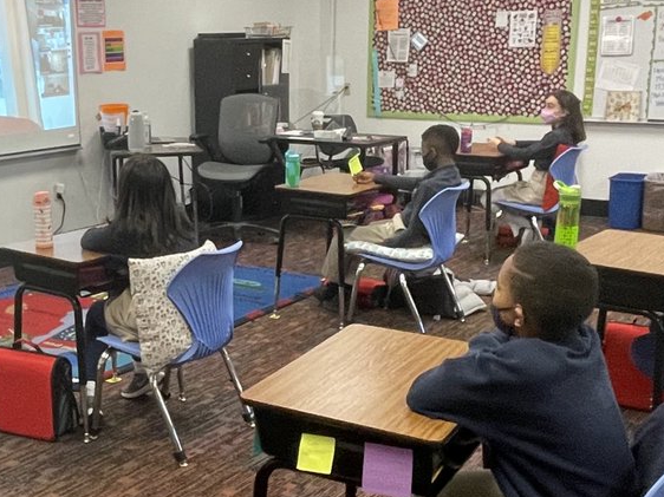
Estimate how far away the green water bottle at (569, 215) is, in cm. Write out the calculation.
Edges: (573, 183), (567, 247)
Physical span ≈ 25.0 cm
Span in pixels = √((573 − 567)² + (247 − 183)²) = 64 px
Focal length ≈ 920 px
Depth = focal length × physical span / span in pixels = 920 × 25.0 / 64 = 359.4 cm
